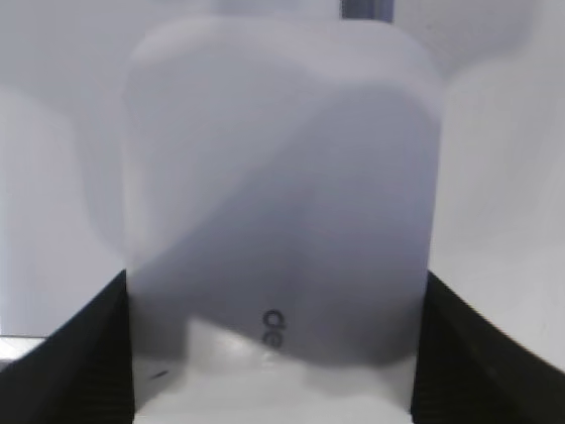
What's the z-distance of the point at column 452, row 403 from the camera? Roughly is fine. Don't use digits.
nine centimetres
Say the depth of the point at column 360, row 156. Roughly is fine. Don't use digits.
ten centimetres
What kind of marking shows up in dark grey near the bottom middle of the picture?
Letters
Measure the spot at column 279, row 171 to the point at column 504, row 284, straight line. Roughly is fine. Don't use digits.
fifteen centimetres
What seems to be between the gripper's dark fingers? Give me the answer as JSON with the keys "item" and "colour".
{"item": "blurry block-like object with rounded corners", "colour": "pale grey"}
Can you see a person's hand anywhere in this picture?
No, there is no person's hand in view.
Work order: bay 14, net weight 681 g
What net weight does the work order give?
The work order gives a net weight of 681 g.
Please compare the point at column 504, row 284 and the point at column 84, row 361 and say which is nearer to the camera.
the point at column 84, row 361
